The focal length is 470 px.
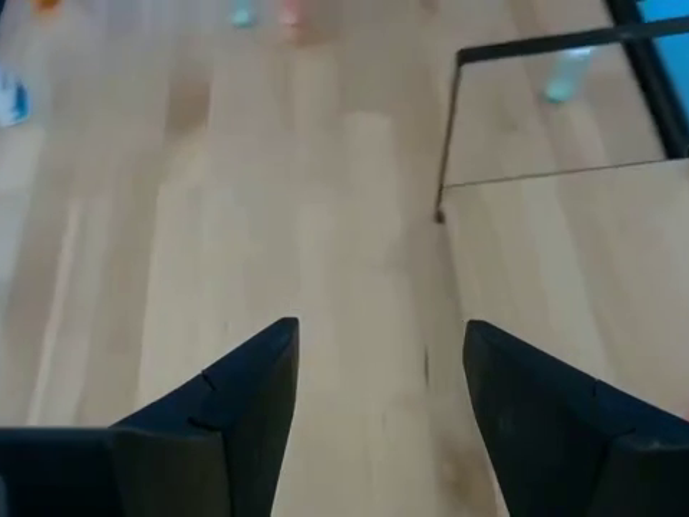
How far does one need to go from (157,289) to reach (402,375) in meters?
0.230

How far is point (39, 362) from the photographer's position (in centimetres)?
40.4

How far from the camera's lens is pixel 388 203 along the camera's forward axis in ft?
1.389

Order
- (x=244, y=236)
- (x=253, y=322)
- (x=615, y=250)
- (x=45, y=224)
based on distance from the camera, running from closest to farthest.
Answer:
1. (x=615, y=250)
2. (x=253, y=322)
3. (x=244, y=236)
4. (x=45, y=224)

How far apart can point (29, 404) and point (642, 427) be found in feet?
1.520

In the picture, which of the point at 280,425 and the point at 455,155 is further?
the point at 455,155

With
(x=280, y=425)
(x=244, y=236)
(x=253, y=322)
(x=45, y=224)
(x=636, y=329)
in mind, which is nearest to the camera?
(x=280, y=425)

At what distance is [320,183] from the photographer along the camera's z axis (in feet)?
1.445

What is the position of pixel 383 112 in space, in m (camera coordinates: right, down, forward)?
(0.039, -0.145, 0.463)

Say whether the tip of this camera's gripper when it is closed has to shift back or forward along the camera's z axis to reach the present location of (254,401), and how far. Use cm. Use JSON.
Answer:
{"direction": "back", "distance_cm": 3.9}

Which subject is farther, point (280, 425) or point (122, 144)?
point (122, 144)

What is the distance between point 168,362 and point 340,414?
0.153m

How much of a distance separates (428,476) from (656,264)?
0.730ft

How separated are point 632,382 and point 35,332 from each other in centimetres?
48.3

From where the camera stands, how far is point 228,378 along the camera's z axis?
0.241 feet

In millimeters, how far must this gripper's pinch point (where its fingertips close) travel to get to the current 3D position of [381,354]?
269

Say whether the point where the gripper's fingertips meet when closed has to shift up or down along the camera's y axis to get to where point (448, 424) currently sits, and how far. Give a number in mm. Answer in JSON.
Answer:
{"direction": "down", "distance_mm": 104}

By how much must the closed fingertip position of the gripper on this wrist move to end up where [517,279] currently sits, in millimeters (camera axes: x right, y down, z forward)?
(116, -5, 228)

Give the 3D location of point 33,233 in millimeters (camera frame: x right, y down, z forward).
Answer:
(-311, -25, 458)

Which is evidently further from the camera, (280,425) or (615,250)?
(615,250)

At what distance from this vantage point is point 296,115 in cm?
47.5

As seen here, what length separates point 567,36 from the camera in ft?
0.787

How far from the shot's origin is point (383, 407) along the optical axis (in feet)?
1.168

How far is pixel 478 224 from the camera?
356mm

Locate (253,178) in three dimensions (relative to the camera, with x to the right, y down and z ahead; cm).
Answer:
(-8.9, -7.7, 45.2)

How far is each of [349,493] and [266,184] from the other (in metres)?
0.278

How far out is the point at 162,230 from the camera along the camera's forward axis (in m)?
0.441
